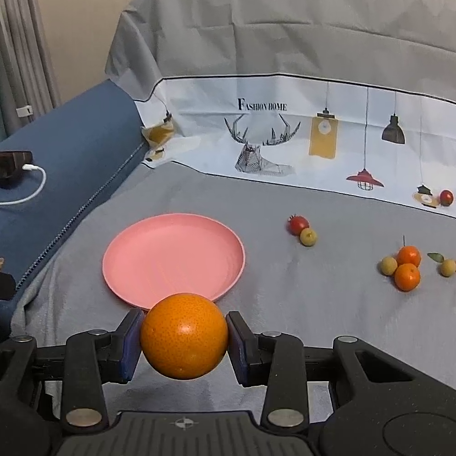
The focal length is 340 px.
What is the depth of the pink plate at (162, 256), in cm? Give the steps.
Real size ≈ 20.0 cm
Opposite edges: (102, 269), (244, 249)
Size in pixels = √((244 - 102)² + (269 - 249)²) = 143 px
Depth = focal length × real size / size in pixels = 340 × 20.0 / 143 = 47.6 cm
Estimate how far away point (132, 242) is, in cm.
52.5
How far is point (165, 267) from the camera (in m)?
0.49
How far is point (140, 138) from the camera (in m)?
0.76
